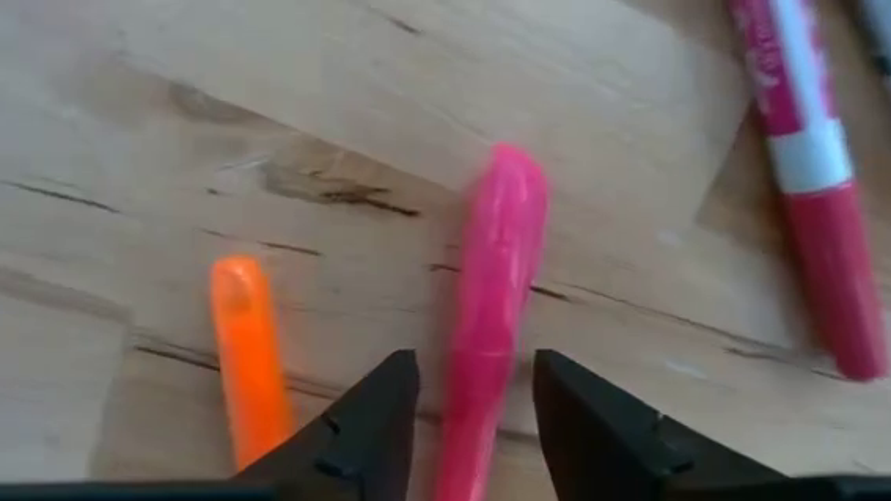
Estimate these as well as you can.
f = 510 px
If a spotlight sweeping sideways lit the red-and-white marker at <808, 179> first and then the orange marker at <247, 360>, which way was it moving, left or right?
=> left
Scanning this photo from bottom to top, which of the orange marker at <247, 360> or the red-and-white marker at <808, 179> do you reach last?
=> the red-and-white marker
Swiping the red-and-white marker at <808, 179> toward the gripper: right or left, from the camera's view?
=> left
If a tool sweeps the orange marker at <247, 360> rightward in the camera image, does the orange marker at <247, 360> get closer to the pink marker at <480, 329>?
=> yes
